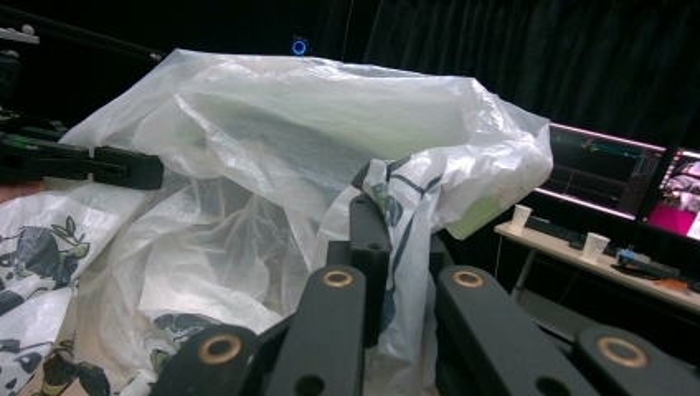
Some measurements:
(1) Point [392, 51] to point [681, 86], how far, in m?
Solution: ~1.55 m.
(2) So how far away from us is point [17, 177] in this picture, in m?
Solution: ~0.21 m.
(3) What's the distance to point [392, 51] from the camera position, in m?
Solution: ~2.43 m.
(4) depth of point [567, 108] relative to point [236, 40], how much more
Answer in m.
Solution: ~0.55 m.
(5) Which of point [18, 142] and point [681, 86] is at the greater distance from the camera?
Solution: Point [681, 86].
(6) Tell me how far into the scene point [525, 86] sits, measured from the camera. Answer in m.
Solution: ~2.01 m.
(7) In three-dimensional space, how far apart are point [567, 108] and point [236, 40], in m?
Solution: ~1.70 m.
